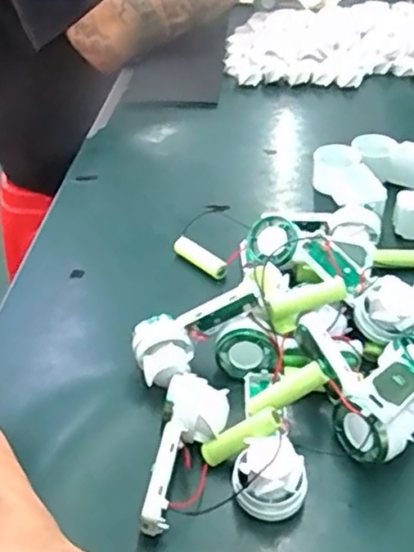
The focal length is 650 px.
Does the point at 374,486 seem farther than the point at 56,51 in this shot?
No

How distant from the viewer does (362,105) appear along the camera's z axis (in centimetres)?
82.2

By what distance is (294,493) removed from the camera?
1.179 feet

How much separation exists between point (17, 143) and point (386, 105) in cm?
65.3

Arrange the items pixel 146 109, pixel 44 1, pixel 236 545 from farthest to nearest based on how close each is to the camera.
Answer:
1. pixel 44 1
2. pixel 146 109
3. pixel 236 545

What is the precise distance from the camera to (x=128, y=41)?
33.86 inches

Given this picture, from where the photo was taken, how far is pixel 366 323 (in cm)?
44.0

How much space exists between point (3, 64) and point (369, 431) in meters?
0.94

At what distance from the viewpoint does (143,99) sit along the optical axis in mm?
819

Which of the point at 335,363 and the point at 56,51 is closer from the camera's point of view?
the point at 335,363

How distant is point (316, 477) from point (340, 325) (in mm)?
111

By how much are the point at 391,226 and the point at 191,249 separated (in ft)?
0.58

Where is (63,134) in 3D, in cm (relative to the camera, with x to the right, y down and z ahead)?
(-25.0, -24.6, 110.5)

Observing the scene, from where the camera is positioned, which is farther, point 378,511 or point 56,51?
point 56,51

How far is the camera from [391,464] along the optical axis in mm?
394

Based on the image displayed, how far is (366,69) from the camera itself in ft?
2.81

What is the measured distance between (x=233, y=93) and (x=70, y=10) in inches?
10.10

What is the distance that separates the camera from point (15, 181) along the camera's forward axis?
121.0 centimetres

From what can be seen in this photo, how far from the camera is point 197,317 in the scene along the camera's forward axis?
16.87 inches

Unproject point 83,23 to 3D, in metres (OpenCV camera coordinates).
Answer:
(-0.167, -0.342, 0.858)

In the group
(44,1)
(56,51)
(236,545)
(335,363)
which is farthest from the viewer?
(56,51)

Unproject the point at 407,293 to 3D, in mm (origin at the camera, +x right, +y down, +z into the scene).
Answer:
(132, 11, 433)

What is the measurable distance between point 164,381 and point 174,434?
0.05 m
